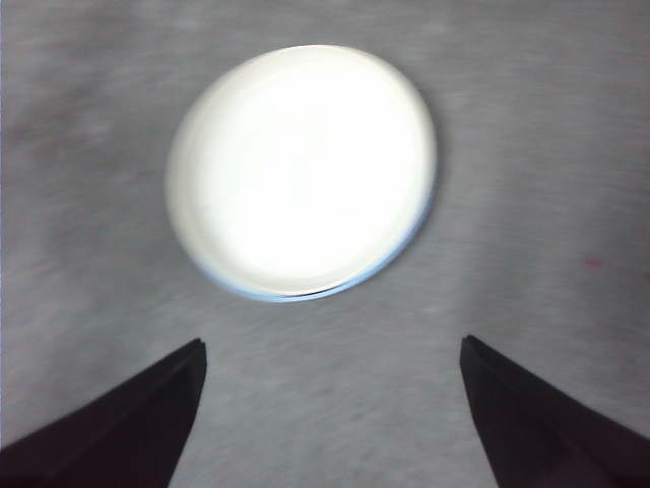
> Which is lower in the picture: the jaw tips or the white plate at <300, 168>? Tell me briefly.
The jaw tips are lower in the picture.
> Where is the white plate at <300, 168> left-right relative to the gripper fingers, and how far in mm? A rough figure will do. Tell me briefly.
About 28 millimetres left, I think.
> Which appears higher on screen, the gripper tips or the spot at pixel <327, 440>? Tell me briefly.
In the 2D image, the gripper tips appear higher than the spot at pixel <327, 440>.
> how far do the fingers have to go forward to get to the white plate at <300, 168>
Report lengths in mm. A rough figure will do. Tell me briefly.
That'd be 276 millimetres.
